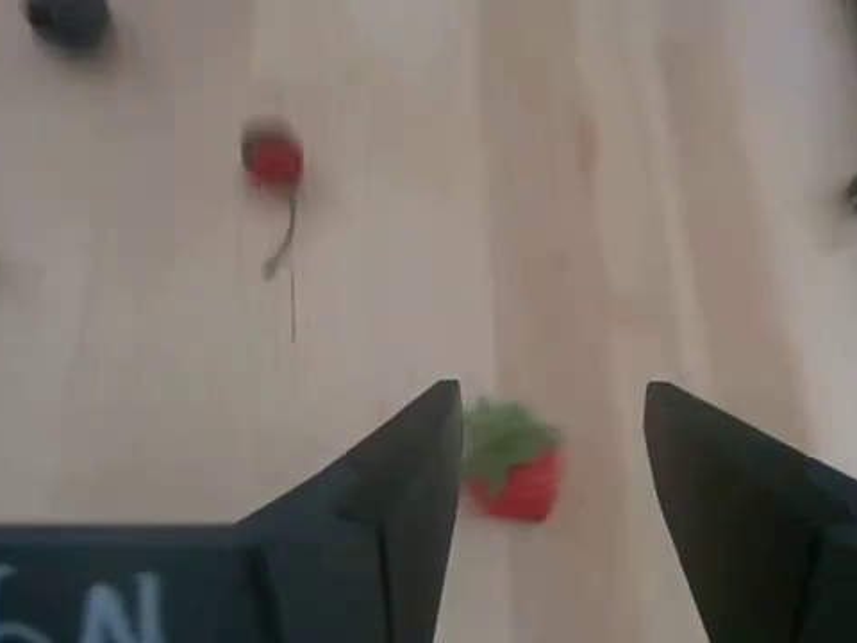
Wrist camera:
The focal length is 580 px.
the red fruit located at 522,502 approach-axis distance ahead of gripper = 0.063 m.
